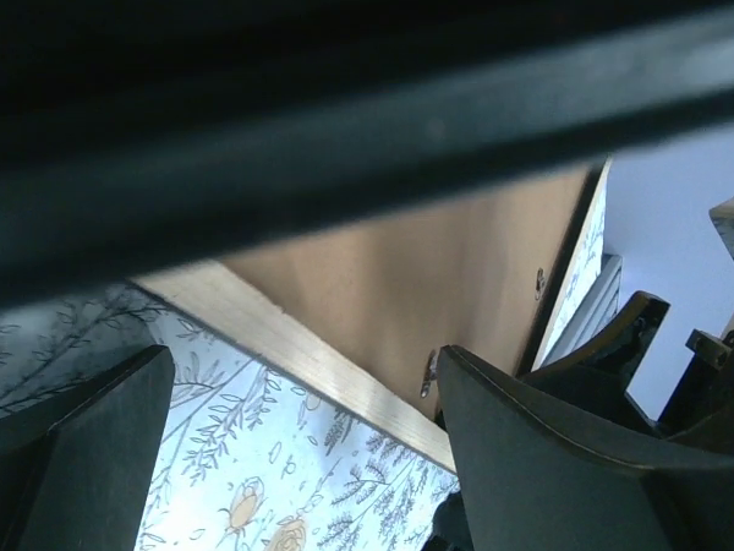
<question>Give me the depth of pixel (688, 328). No need to be exact.</question>
<answer>638 millimeters, roughly.</answer>
<question>Which sits in front relative to the camera, pixel (546, 337) or pixel (436, 334)?</question>
<answer>pixel (436, 334)</answer>
<question>i need the depth for pixel (612, 475)
No need to be exact.</question>
<answer>Roughly 67 millimeters.</answer>
<question>In terms of depth, which comes first from the camera: pixel (547, 536) or pixel (430, 244)?</question>
<answer>Closer: pixel (547, 536)</answer>
<question>how far away is pixel (361, 266) from the camera in this shot
No need to be exact.</question>
<answer>It's about 206 millimeters away.</answer>
